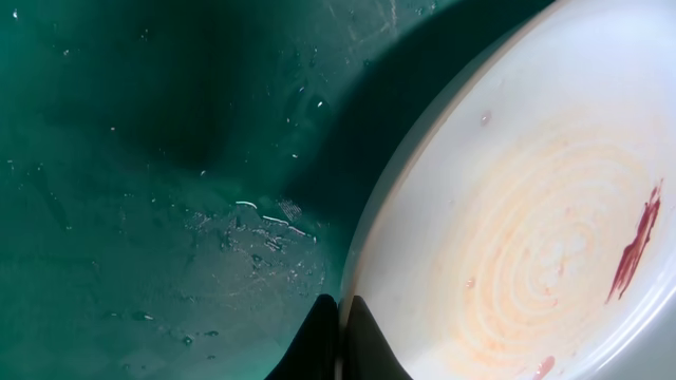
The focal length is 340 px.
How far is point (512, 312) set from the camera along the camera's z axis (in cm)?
13.6

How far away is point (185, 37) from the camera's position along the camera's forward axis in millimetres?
89

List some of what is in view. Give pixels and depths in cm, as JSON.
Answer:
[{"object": "turquoise tray", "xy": [138, 181], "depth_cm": 10.0}, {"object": "plate", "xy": [528, 211], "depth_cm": 12.2}]

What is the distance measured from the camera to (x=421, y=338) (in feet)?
0.409

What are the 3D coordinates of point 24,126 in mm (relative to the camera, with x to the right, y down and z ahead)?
(-83, -17, 90)

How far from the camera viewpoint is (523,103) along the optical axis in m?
0.107

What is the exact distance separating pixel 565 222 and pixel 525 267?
2.2 cm

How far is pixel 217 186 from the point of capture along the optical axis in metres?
0.106

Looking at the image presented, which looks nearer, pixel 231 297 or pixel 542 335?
pixel 231 297

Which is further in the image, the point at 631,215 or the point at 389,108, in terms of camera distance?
the point at 631,215

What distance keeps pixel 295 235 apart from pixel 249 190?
0.022 metres

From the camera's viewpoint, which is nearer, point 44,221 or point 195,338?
point 44,221

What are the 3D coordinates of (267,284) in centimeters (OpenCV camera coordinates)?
(-2.6, 3.3, 12.2)

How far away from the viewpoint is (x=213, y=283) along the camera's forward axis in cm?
11.8

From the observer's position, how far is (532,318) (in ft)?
0.461

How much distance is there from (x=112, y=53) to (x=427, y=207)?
0.099 meters

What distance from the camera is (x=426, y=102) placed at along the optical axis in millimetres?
105
